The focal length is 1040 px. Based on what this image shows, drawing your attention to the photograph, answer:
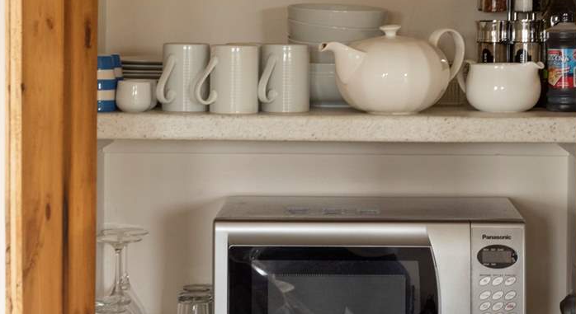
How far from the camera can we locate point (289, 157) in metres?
2.02

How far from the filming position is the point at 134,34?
6.62 feet

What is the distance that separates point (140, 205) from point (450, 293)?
66 cm

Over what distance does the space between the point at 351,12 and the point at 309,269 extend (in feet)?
1.51

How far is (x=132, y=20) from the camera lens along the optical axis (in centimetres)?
202

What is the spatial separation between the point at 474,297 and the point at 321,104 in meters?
0.44

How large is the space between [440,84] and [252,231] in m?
0.39

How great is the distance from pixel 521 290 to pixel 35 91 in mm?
908

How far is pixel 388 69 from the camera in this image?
65.8 inches

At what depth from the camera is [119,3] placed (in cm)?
202

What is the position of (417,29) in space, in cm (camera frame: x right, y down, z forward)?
(25, -24, 199)

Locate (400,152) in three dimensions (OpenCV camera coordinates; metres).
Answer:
(0.22, -0.01, 2.01)

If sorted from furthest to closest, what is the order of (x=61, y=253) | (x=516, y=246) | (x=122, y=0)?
(x=122, y=0), (x=516, y=246), (x=61, y=253)

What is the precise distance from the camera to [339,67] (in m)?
1.72

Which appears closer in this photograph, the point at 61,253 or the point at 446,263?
the point at 61,253

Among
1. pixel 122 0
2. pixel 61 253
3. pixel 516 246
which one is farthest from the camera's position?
pixel 122 0

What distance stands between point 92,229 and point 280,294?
0.44 meters

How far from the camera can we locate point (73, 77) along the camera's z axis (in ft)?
4.36

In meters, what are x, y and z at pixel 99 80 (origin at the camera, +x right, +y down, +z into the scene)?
(-0.31, -0.13, 1.75)

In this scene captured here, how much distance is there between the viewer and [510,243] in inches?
67.3

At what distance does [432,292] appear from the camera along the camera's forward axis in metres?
1.72

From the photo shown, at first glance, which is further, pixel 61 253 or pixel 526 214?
pixel 526 214

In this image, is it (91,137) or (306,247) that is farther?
(306,247)
